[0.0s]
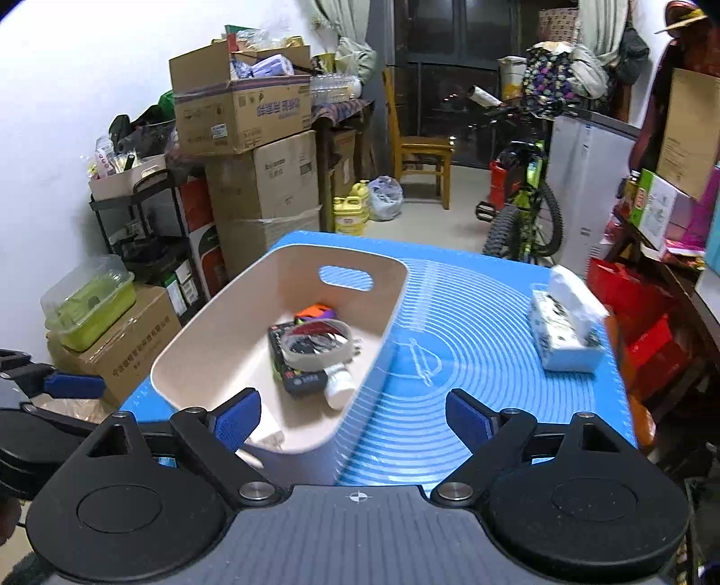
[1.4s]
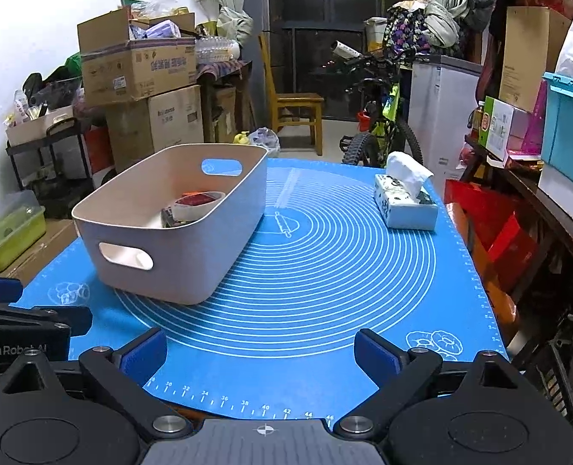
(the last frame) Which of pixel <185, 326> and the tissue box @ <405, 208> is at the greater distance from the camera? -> The more distant is the tissue box @ <405, 208>.
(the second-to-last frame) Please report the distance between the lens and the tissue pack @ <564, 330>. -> Roughly 16.1 inches.
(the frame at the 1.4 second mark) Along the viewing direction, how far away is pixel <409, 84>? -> 75.3 inches, roughly.
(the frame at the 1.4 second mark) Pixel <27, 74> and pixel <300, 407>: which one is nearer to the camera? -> Pixel <300, 407>.
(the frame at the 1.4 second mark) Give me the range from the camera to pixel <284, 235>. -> I'd say 20.2 inches.
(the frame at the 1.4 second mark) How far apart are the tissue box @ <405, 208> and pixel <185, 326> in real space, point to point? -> The distance is about 15.4 inches.
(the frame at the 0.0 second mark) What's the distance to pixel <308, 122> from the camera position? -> I'd say 46.5 inches.
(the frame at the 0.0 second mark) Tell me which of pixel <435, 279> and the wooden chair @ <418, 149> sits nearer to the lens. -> It looks like pixel <435, 279> is nearer.
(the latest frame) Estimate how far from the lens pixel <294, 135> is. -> About 110.1 inches from the camera.
